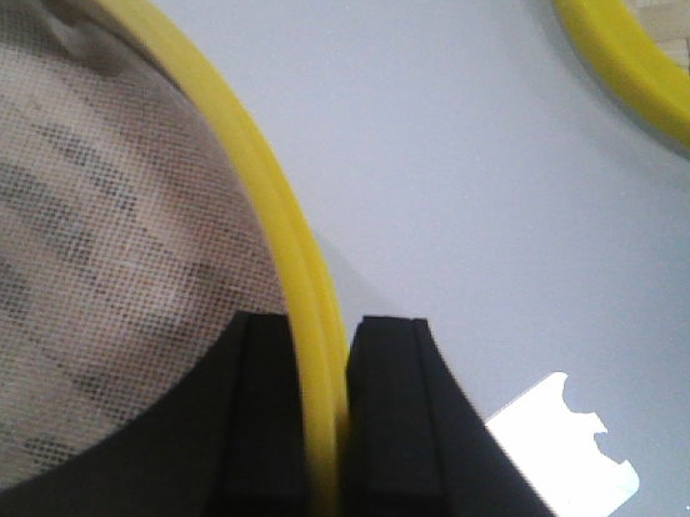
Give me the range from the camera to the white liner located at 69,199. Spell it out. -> sixteen centimetres
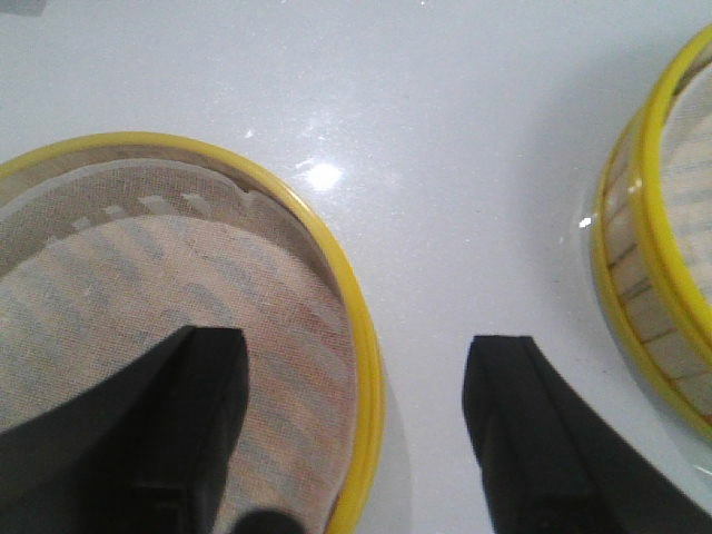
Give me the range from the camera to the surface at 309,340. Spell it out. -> twenty-five centimetres
